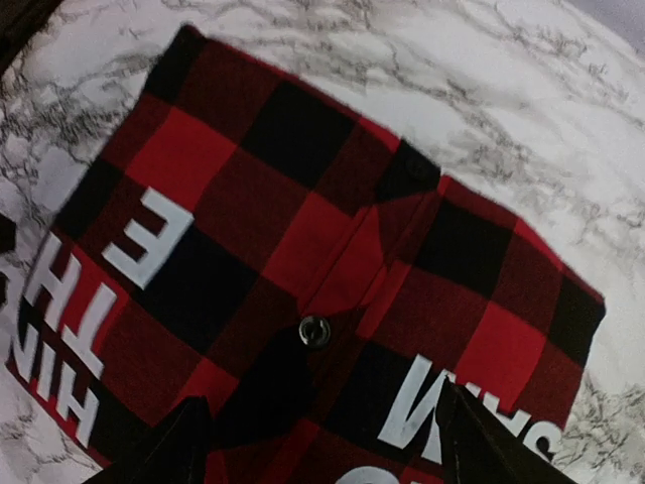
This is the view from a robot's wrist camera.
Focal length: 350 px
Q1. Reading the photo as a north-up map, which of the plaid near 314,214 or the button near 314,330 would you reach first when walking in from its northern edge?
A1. The plaid.

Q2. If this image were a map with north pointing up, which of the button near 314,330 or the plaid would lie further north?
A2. The plaid.

